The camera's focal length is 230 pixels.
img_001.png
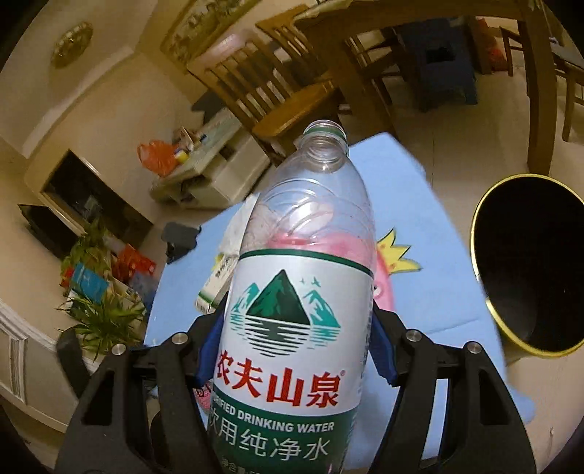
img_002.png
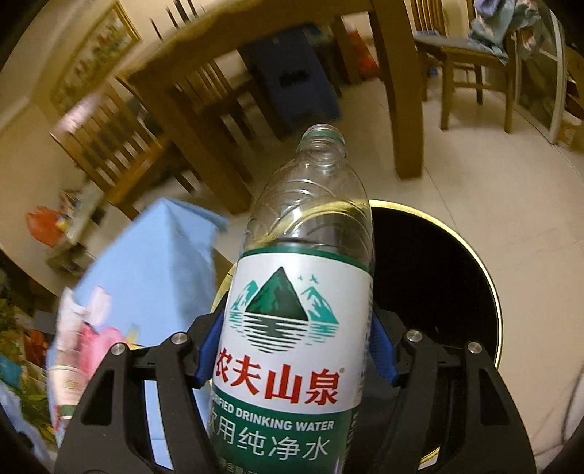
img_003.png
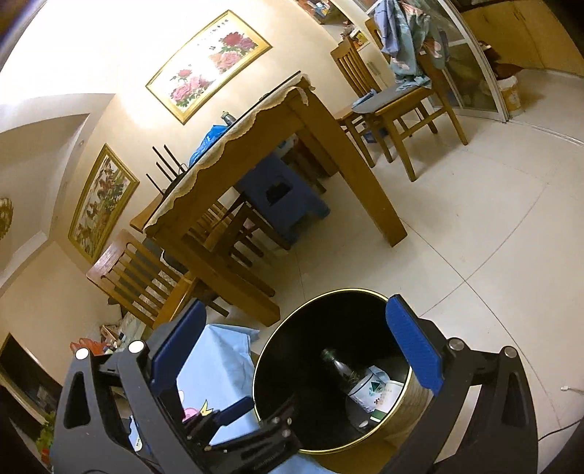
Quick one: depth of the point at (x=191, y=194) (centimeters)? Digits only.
72.1
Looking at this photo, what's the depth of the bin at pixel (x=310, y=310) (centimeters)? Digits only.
35.0
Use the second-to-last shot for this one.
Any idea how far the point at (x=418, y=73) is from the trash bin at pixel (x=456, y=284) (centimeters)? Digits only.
58.8
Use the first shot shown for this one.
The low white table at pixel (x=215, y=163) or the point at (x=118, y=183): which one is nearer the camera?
low white table at pixel (x=215, y=163)
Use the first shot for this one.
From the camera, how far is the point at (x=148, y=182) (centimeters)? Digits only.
284.0
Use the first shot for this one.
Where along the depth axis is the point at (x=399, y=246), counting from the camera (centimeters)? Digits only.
23.8
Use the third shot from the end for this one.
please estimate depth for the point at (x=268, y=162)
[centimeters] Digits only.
159.3
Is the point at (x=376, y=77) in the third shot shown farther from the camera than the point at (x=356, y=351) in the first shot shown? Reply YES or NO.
YES.
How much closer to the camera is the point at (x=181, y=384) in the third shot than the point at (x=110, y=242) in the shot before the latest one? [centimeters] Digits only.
72.9
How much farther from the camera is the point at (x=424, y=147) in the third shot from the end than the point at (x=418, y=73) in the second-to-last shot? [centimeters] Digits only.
48.8
